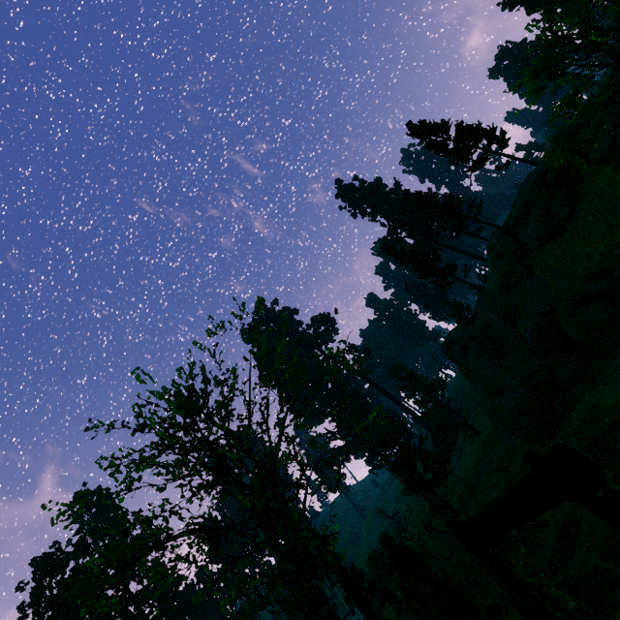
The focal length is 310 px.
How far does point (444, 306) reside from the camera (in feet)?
184

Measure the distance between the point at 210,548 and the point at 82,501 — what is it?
13.7 ft

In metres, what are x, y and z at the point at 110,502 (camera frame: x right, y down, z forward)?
(-6.70, 6.47, 10.43)

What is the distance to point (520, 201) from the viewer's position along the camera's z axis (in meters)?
29.6

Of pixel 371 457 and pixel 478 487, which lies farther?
pixel 371 457

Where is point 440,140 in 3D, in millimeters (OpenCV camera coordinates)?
(15486, -20091, 36844)

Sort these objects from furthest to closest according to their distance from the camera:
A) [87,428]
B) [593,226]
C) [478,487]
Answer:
[478,487] → [593,226] → [87,428]

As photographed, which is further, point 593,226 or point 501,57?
point 501,57

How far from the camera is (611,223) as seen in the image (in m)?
22.6

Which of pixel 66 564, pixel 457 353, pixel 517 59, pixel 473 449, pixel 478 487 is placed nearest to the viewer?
pixel 478 487

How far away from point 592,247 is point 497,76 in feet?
257

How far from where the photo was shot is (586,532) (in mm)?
11086

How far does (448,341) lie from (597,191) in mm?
23734

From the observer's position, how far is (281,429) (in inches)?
402

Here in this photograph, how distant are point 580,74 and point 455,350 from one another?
113 feet

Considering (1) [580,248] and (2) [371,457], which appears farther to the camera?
(2) [371,457]

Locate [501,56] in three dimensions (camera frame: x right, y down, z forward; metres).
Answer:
(45.83, -60.68, 74.25)

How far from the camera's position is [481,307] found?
128ft

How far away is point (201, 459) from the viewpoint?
8.97 m

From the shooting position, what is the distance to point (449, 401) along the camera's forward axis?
66.1 m

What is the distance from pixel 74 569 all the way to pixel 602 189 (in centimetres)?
8891

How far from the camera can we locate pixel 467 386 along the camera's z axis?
6412cm

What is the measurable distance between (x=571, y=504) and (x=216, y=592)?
1543 cm
